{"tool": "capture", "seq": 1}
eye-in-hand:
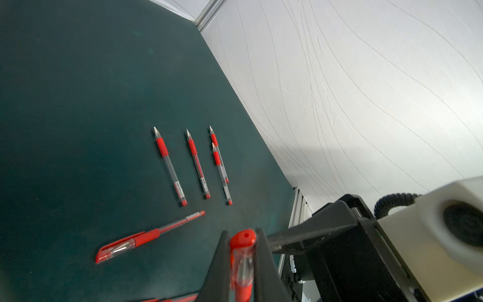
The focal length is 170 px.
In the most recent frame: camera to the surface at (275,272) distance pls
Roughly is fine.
67 mm.
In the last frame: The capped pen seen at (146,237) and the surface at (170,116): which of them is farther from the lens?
The surface at (170,116).
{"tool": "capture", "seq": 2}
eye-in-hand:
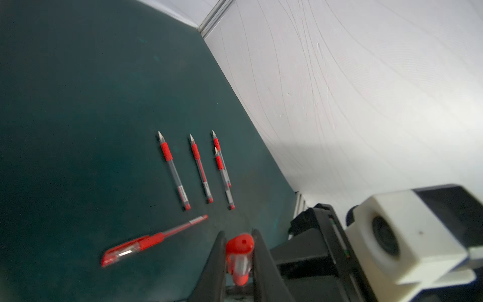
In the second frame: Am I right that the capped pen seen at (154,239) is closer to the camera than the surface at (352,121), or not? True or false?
True.
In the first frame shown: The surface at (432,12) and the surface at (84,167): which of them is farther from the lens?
The surface at (432,12).
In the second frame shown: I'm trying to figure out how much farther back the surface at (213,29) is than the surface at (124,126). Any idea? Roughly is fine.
421 mm.
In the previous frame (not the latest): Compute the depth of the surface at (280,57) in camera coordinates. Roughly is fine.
593 mm.
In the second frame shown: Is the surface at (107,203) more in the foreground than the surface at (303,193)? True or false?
True.
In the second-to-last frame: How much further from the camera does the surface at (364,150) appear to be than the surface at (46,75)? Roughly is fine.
346 mm.
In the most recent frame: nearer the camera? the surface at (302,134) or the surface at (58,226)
The surface at (58,226).
